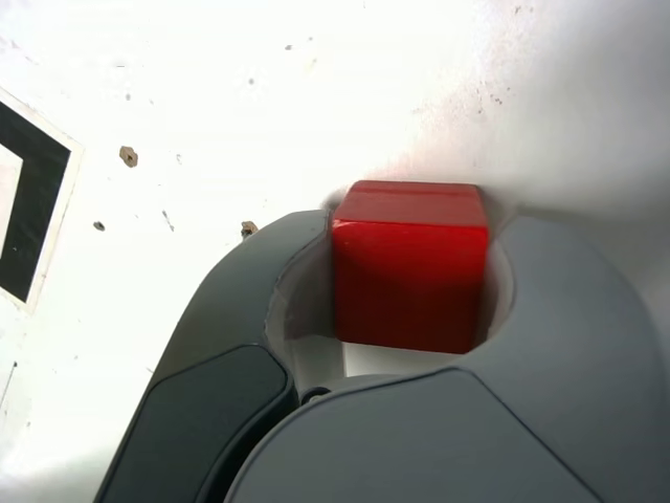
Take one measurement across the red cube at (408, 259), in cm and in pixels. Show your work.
Real size ≈ 5.3 cm
Edge pixels: (405, 348), (411, 182)
Apparent size = √((411 - 405)² + (348 - 182)²) = 166 px
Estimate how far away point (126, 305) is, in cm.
19.5
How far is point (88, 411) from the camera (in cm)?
23.9
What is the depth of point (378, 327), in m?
0.117
